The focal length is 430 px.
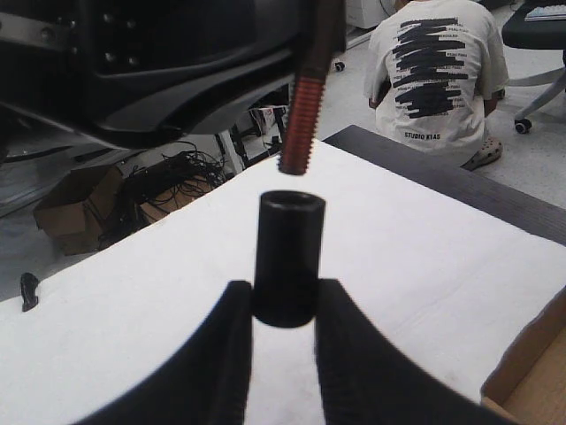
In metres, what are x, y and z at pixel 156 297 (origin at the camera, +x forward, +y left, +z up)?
(0.545, 0.160, -0.133)

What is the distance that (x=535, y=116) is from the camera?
200.3cm

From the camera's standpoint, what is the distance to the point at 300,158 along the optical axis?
10.5 centimetres

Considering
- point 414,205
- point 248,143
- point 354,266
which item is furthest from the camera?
point 248,143

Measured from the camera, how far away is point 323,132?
7.899ft

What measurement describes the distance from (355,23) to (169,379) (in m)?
3.77

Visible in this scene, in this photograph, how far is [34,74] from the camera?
13.4cm

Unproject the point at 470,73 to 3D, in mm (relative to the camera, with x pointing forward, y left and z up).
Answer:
(1474, -633, 398)

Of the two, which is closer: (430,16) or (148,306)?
(148,306)

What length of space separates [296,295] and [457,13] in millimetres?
1617

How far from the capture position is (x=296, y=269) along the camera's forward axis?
0.365ft

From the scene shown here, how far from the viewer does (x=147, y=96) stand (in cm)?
13.1

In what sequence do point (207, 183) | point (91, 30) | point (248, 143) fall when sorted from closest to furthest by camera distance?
point (91, 30) → point (207, 183) → point (248, 143)

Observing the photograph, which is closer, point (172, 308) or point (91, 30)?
point (91, 30)

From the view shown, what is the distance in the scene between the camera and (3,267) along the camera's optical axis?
6.911 ft

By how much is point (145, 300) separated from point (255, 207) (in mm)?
205

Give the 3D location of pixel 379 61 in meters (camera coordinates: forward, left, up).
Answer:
(1.663, -0.368, 0.499)

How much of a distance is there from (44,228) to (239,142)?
3.189 feet

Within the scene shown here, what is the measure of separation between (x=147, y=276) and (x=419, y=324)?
14.08 inches

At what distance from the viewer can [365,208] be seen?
1.925 feet

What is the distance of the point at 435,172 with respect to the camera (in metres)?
0.62

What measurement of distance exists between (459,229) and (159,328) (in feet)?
1.20

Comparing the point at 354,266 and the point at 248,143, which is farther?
the point at 248,143
